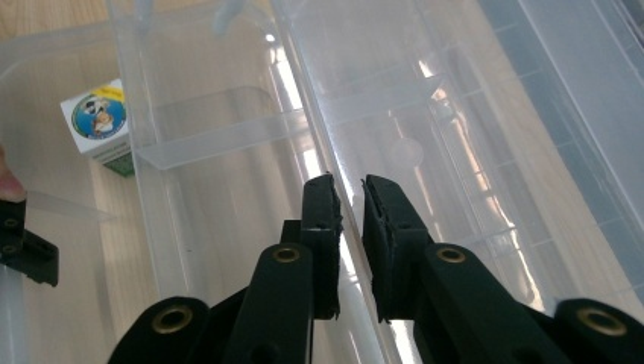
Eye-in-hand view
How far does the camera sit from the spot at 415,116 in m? around 0.303 metres
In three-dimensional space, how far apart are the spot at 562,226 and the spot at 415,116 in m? around 0.165 metres
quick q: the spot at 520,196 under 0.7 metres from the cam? yes
